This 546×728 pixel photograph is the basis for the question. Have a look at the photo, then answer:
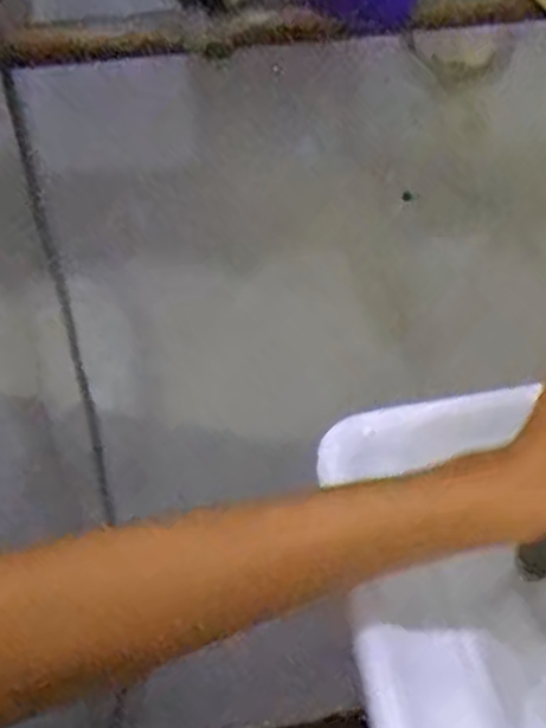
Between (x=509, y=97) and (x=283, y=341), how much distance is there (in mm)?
244

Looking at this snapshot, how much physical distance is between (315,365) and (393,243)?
4.66 inches

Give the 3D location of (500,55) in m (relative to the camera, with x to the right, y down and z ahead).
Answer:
(0.138, -0.186, 0.552)

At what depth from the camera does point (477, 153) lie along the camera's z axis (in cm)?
60.8

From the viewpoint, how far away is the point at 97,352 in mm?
673

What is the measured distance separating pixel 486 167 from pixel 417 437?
235 mm

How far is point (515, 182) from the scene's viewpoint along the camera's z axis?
0.620 metres

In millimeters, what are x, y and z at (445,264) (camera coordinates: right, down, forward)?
(129, -73, 670)

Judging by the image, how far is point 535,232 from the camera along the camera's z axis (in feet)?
2.105

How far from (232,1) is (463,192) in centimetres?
21.5

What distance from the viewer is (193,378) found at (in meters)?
0.706

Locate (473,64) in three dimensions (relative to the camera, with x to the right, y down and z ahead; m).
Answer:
(0.123, -0.182, 0.560)

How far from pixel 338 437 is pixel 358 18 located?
22.3 cm

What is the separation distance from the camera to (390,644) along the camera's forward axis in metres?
0.369

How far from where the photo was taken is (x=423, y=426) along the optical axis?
1.538 feet

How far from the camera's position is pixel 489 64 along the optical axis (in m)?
0.557

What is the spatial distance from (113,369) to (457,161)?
0.288 metres

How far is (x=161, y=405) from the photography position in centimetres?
71.0
